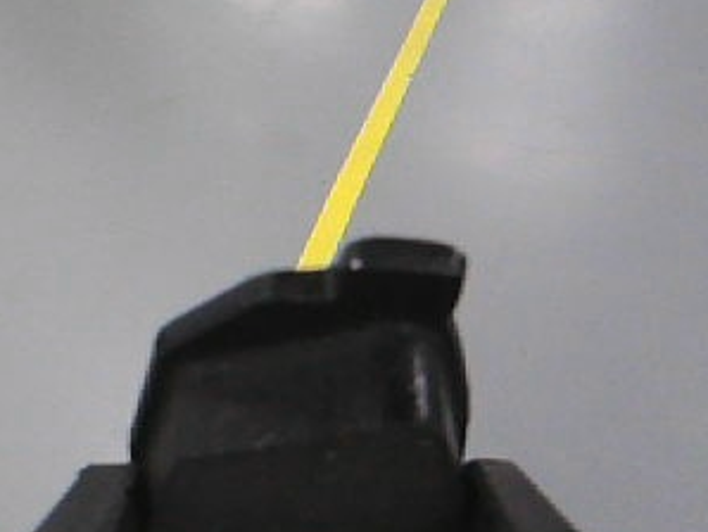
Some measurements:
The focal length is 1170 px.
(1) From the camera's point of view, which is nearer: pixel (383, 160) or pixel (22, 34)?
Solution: Between pixel (383, 160) and pixel (22, 34), the one closer to the camera is pixel (383, 160).
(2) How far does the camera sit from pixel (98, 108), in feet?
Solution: From where the picture was taken, pixel (98, 108) is about 8.2 feet away.
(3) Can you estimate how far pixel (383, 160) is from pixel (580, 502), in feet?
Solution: The distance separating pixel (580, 502) and pixel (383, 160) is roughly 3.1 feet.
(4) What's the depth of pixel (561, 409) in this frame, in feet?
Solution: Pixel (561, 409) lies at roughly 5.7 feet from the camera.
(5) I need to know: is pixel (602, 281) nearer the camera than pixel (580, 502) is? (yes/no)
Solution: No.
